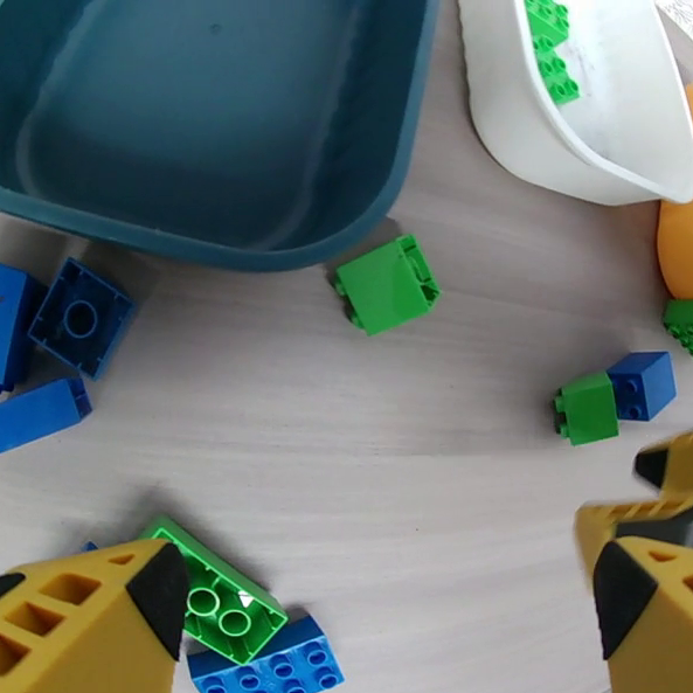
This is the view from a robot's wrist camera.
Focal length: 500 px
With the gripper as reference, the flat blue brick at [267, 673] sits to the left.
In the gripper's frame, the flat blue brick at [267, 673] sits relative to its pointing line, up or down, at 0.115 m down.
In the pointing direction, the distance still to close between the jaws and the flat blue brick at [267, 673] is 0.028 m.
